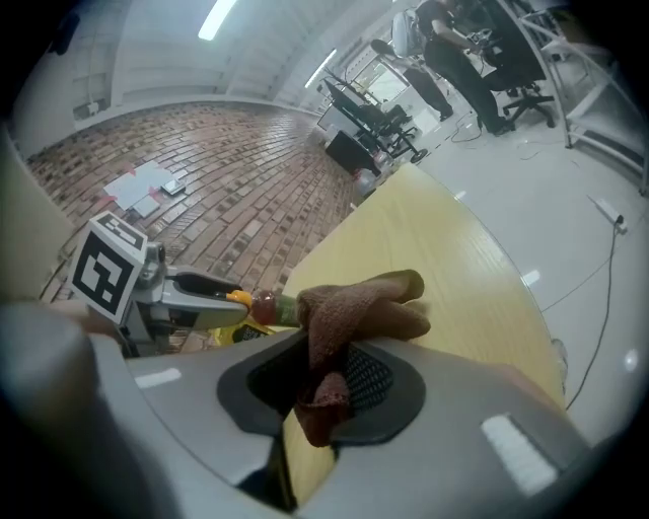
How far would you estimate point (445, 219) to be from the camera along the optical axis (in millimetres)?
152

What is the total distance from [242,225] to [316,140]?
2360 millimetres

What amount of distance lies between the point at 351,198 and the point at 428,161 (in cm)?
108.6

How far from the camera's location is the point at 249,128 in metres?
1.154

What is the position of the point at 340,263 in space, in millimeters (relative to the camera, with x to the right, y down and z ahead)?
(33, 20, 328)

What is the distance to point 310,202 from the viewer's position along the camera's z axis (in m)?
1.097

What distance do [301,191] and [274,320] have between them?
1.078 metres

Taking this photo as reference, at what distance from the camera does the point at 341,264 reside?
32.1cm

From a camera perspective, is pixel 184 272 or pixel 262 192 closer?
pixel 184 272

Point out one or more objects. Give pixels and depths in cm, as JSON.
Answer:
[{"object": "brown cloth", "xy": [355, 303], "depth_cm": 8.4}]

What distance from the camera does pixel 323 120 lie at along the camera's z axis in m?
2.750

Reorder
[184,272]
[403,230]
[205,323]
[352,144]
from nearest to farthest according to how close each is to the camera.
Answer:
[205,323], [184,272], [403,230], [352,144]

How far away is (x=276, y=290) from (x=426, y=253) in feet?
1.857

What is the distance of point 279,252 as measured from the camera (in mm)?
707

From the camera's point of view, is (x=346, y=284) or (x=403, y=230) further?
(x=346, y=284)

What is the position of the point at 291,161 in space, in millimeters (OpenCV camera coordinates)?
(-303, -841, 1261)

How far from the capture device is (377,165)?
6.247 ft

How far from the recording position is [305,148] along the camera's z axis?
1677 mm
